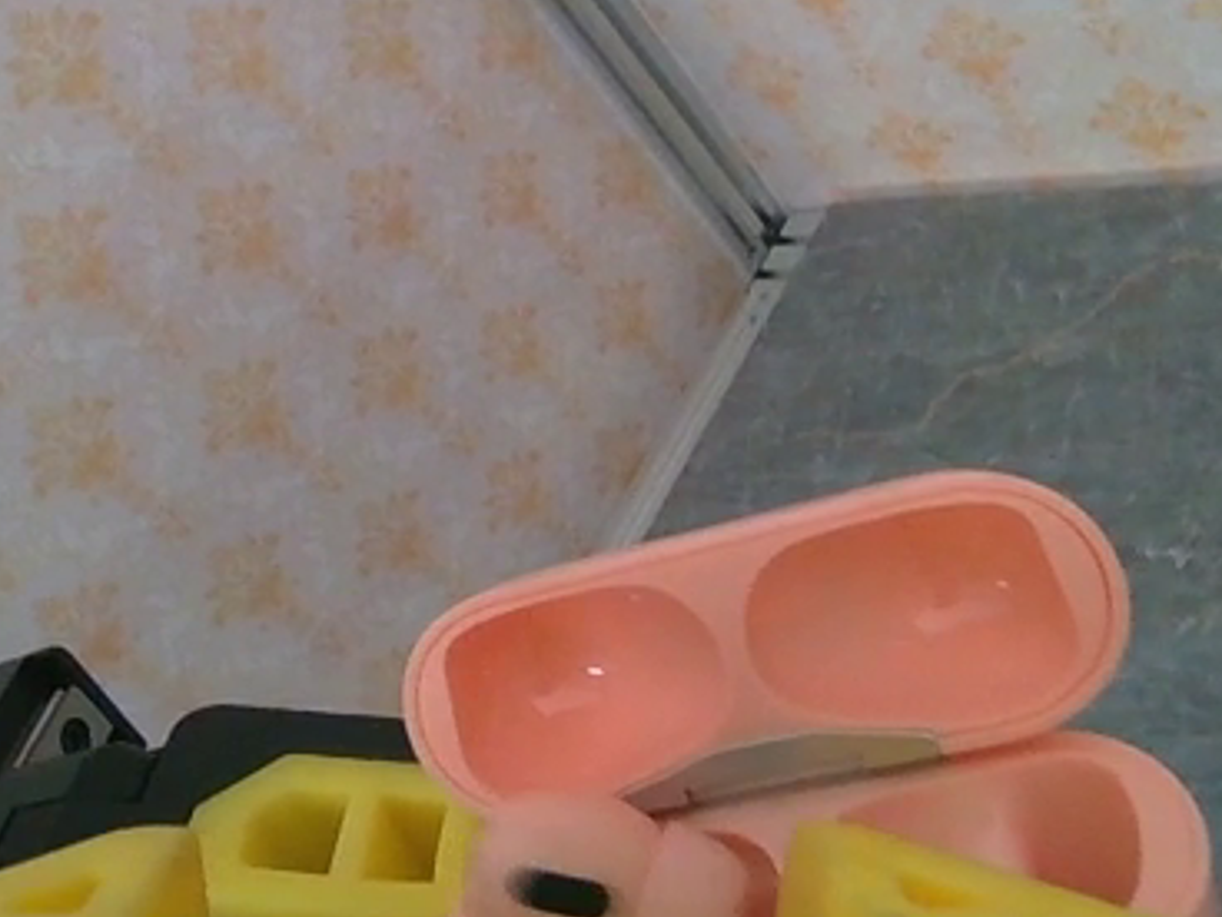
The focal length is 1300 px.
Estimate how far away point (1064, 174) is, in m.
0.731
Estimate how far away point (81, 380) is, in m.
0.650
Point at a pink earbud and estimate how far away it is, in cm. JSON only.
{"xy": [592, 898], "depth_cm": 9.9}
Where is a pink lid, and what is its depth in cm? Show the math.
Position in the image: (931, 609)
Edges: (406, 721), (1122, 578)
Size in pixels = √((1122 - 406)² + (721 - 578)²) = 730 px
Real size ≈ 6.1 cm
Depth = focal length × real size / size in pixels = 1300 × 6.1 / 730 = 10.9 cm
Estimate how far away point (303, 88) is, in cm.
71.4
